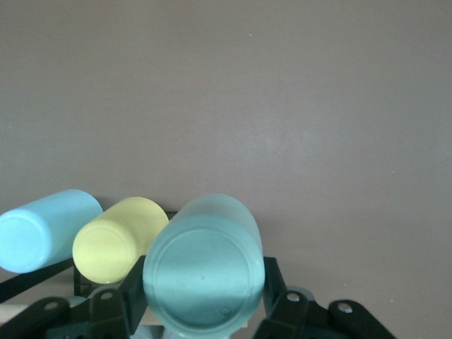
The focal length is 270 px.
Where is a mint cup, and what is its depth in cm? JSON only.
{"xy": [205, 271], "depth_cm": 12.5}
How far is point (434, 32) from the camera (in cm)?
39.1
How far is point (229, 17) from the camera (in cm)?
40.0
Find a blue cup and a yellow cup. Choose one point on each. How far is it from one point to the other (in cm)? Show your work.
Blue cup: pixel (42, 237), depth ~ 23.4 cm
Yellow cup: pixel (116, 243), depth ~ 23.3 cm
Offset in the image plane ~ 6.5 cm
Depth offset = 23.4 - 23.3 = 0.1 cm
Total distance = sqrt(offset in the image plane**2 + depth offset**2) = sqrt(6.5**2 + 0.1**2) = 6.5 cm
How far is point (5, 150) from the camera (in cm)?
40.5
